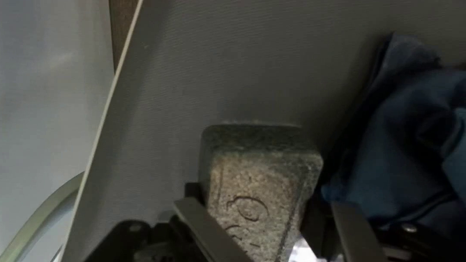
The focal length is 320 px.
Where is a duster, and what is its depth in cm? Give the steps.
Position in the image: (254, 194)
Edge pixels: (204, 194), (307, 199)
Span in the image = sqrt((307 - 204)^2 + (199 - 194)^2) = 103 px
True span: about 4.7 cm
Depth = focal length * true span / span in the image = 320 * 4.7 / 103 = 14.6 cm
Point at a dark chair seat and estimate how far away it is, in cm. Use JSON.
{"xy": [163, 108], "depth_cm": 23.0}
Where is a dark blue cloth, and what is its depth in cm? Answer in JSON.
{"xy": [409, 142], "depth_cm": 19.9}
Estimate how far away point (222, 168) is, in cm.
13.9
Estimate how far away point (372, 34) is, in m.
0.214
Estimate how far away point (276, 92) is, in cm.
22.6
